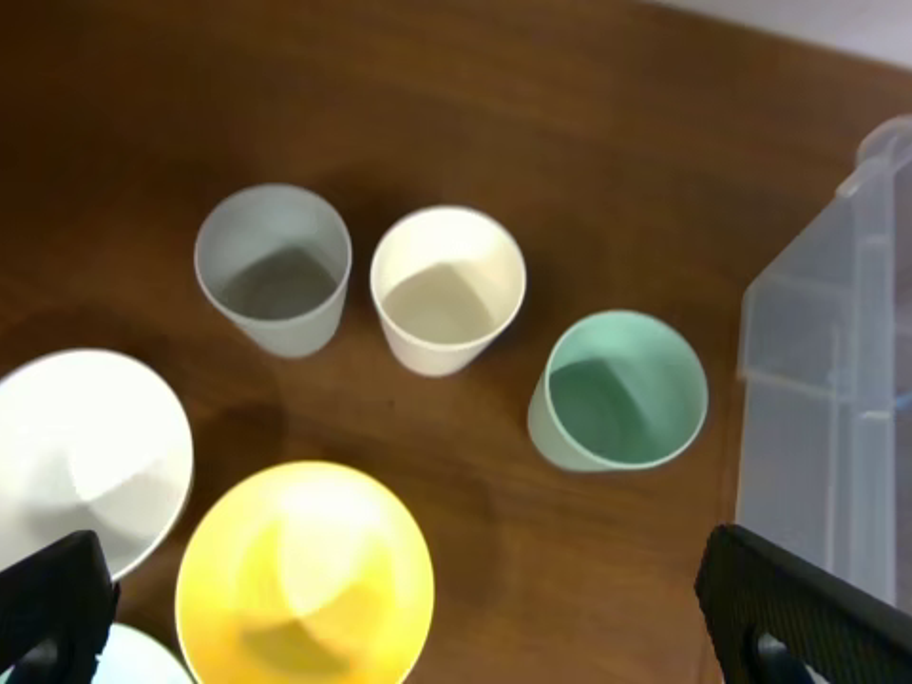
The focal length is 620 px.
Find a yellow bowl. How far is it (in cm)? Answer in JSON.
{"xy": [306, 586], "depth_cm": 32.8}
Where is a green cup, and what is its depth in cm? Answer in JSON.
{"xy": [620, 398], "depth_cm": 36.1}
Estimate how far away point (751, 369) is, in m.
0.371
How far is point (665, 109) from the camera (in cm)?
45.6
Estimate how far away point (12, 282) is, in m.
0.385
